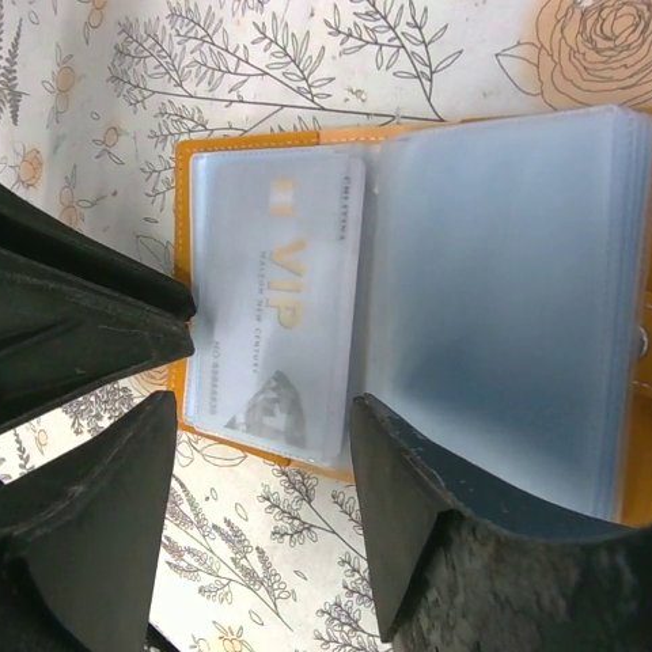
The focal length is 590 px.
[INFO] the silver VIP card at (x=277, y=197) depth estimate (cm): 18
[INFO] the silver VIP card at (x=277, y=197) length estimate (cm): 9
